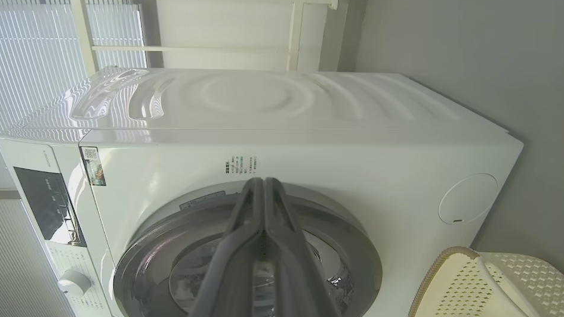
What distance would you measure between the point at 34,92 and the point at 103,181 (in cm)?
135.2

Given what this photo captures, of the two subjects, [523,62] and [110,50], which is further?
[110,50]

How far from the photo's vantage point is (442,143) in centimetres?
48.2

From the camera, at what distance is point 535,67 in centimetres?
50.3

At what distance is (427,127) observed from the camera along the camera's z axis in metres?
0.530

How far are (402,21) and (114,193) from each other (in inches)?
34.81

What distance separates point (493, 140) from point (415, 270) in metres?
0.287

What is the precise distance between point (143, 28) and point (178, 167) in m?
1.098

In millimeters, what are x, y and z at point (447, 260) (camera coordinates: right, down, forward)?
(276, 172, 513)

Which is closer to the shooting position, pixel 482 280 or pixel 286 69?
pixel 482 280

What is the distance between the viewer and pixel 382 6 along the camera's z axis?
1001 millimetres

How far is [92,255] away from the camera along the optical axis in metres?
0.478

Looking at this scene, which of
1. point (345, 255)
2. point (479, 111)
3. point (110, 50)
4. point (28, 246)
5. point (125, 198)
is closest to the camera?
point (125, 198)

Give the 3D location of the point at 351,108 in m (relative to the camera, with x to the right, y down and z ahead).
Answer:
(0.134, -0.100, 0.599)

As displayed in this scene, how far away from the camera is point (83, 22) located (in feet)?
3.441

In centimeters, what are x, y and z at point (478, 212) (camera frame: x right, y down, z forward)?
(35.4, 9.8, 55.7)

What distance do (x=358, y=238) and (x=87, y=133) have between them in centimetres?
44.1

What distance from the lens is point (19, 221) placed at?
1622mm

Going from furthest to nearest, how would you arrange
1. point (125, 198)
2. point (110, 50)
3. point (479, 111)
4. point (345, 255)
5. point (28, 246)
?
point (28, 246)
point (110, 50)
point (479, 111)
point (345, 255)
point (125, 198)

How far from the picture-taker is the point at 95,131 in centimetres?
40.8

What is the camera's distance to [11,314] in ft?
6.443

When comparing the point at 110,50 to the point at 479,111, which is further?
the point at 110,50

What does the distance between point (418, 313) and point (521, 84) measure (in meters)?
0.457
